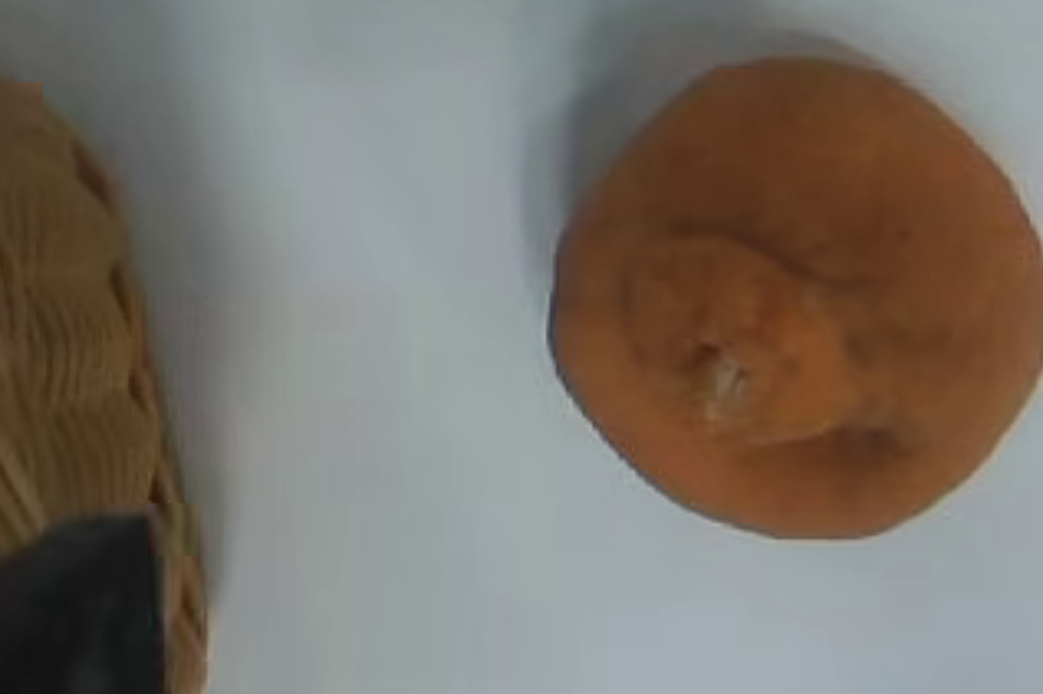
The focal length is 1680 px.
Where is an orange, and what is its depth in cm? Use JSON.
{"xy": [797, 294], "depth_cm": 25.8}
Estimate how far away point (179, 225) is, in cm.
32.9
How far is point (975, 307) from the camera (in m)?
0.27
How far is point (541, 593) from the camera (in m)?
0.32
